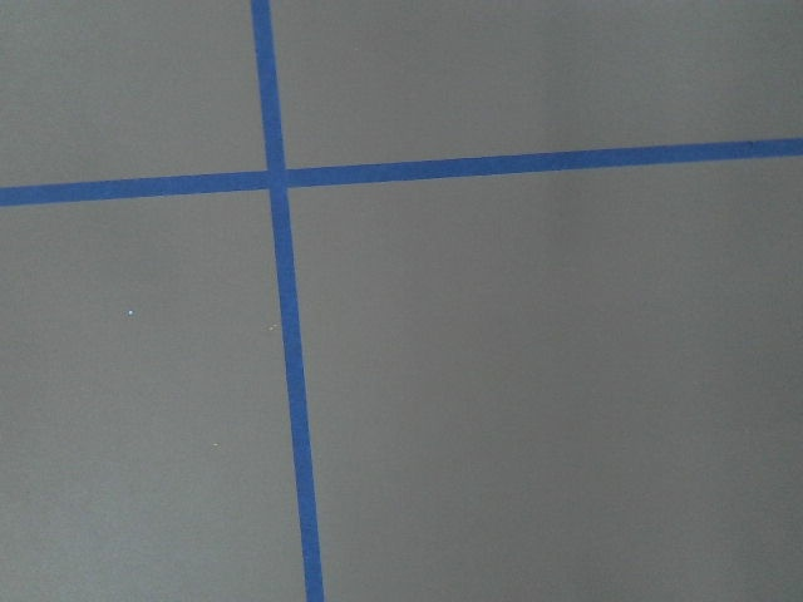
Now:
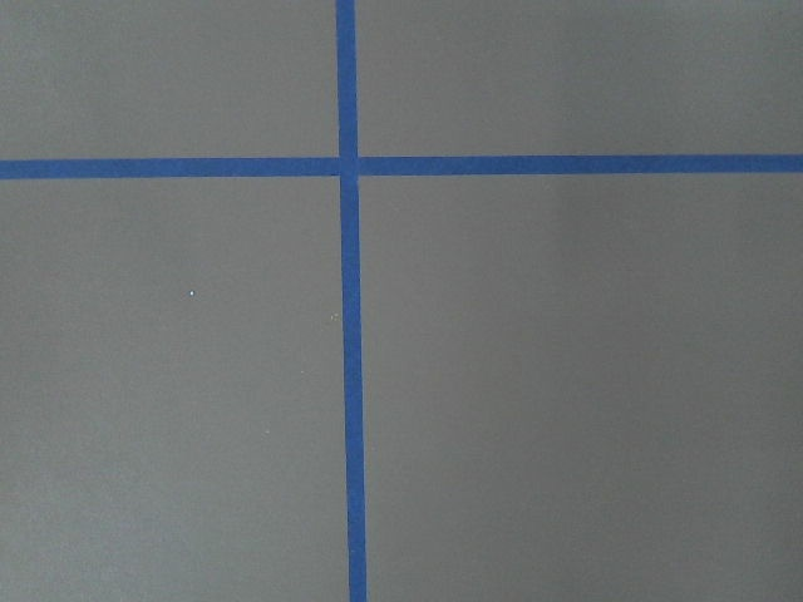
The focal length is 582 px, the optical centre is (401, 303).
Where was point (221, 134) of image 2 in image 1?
[149, 155]
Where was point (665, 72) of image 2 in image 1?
[583, 68]
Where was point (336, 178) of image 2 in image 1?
[266, 191]
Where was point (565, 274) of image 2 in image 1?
[498, 272]
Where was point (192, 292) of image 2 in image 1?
[131, 312]
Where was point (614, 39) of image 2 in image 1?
[530, 39]
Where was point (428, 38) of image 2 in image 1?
[347, 49]
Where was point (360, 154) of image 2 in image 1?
[288, 167]
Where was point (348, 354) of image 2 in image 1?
[289, 363]
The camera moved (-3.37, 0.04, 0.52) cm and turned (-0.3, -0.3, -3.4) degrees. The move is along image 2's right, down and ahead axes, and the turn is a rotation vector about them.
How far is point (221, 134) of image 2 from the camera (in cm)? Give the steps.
In image 1: (149, 155)
Lens distortion: small
Corrected for the turn = (149, 155) rotated by (0.3, 0.3, 3.4) degrees = (162, 137)
Parallax in x = 162 - 221 = -59 px
Pixels from centre = 162 - 401 = -239 px
Depth = (focal length · move right - pixels from centre · move ahead) / parallax = (582 · (-3.37) - (-239) · 0.52) / (-59) = (-1961.34 - (-124.28)) / (-59) = -1837.06 / (-59) = 31.1 cm
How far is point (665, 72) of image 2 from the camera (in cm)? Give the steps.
In image 1: (583, 68)
Lens distortion: small
Corrected for the turn = (583, 68) rotated by (0.3, 0.3, 3.4) degrees = (601, 75)
Parallax in x = 601 - 665 = -64 px
Pixels from centre = 601 - 401 = 200 px
Depth = (focal length · move right - pixels from centre · move ahead) / parallax = (582 · (-3.37) - 200 · 0.52) / (-64) = (-1961.34 - 104) / (-64) = -2065.34 / (-64) = 32.3 cm
